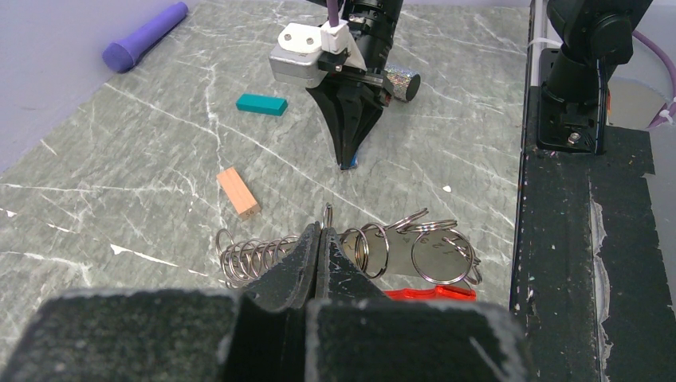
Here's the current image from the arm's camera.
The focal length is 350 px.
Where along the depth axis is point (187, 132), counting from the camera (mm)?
About 511 millimetres
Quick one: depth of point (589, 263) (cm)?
About 31.3 centimetres
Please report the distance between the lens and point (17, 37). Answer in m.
About 0.510 metres
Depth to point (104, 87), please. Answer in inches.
About 24.5 inches
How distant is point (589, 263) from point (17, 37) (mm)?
About 793 millimetres
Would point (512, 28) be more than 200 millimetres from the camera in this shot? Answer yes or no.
Yes
